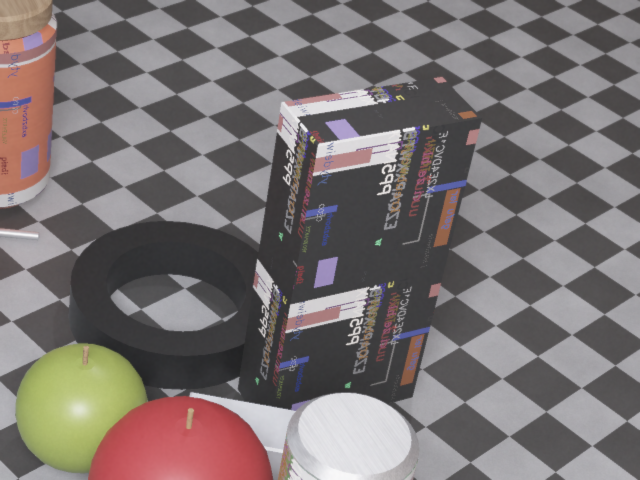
Between point (481, 33) and the box located at (355, 241), which is further from where the shot was taken? Answer: point (481, 33)
Is point (218, 288) in front of point (416, 205), as seen from the camera? Return a boolean. Answer: false
Give me the range from the camera to point (1, 13). Answer: 81.6 cm
Tell me how far into the scene point (163, 479) sits, measured from the camera. Answer: 64.9 cm
How far away does point (276, 447) sit from the point where this was shot? Answer: 73.2 cm
distance from camera to point (100, 427)? Answer: 70.5 cm
For the log: distance between the box located at (355, 241) and point (416, 205)? Answer: 3.4 cm
